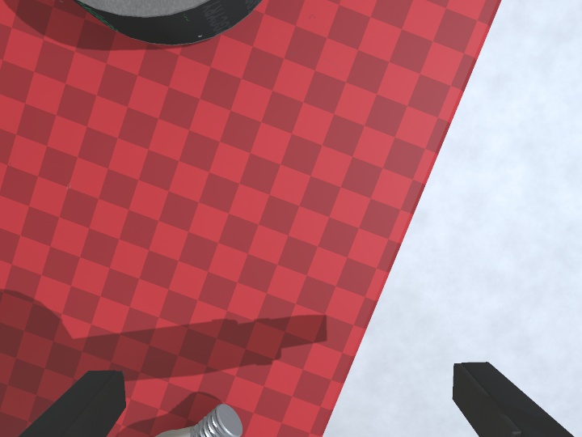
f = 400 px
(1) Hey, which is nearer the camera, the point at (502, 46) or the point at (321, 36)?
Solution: The point at (321, 36)
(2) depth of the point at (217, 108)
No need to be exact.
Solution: About 6 inches
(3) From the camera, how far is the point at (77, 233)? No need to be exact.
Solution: About 6 inches
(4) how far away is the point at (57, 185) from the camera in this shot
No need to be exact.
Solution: About 6 inches
